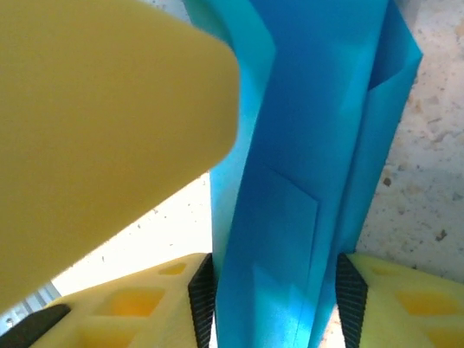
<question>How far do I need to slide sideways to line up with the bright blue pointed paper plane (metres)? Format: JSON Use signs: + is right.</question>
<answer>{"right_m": 0.008}</answer>
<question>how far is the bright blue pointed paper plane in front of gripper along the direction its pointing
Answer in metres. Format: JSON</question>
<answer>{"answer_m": 0.018}</answer>
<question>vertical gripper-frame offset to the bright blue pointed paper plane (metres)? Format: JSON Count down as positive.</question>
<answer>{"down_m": -0.063}</answer>
